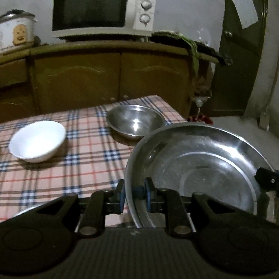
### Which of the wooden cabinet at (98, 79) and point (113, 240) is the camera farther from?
The wooden cabinet at (98, 79).

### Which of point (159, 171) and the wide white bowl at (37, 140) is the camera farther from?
The wide white bowl at (37, 140).

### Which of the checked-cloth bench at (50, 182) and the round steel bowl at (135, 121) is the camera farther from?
The round steel bowl.

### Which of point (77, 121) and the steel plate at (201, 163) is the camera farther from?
Point (77, 121).

